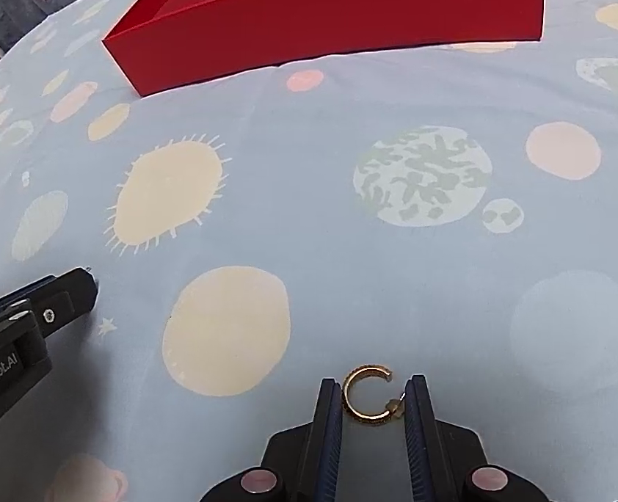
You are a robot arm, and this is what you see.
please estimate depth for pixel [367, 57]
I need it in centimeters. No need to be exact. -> 21 cm.
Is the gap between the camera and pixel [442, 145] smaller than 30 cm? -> Yes.
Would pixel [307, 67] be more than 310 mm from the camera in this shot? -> No.
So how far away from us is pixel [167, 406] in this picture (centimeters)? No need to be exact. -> 15 cm.
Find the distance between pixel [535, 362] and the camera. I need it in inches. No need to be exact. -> 5 in.
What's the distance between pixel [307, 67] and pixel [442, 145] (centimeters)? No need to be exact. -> 9 cm.
